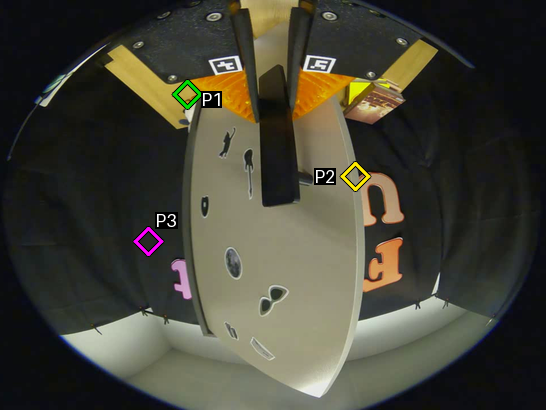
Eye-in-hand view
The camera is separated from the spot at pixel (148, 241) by 90.2 cm.
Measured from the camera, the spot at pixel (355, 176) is 12.3 cm away.
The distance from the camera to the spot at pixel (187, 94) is 59.8 cm.
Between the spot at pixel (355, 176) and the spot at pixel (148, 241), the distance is 114.0 cm.
